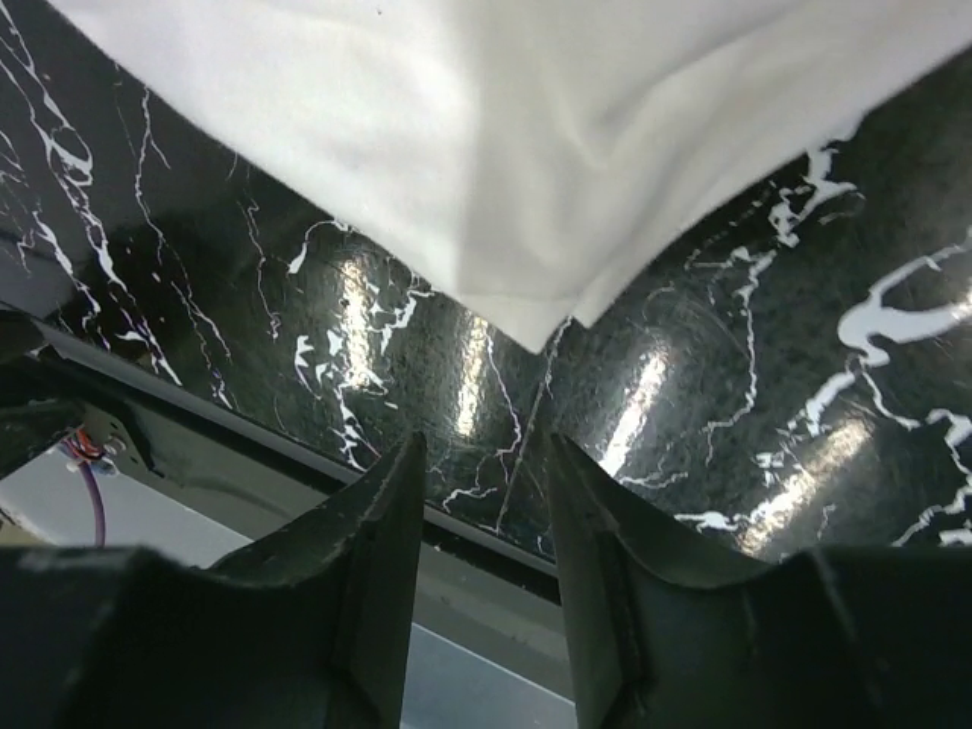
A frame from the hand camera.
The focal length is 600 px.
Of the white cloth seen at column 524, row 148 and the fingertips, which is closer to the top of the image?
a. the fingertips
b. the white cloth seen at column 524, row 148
b
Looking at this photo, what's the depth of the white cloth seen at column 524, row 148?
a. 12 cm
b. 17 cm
a
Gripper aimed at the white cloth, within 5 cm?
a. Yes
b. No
b
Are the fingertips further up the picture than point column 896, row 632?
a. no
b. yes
b
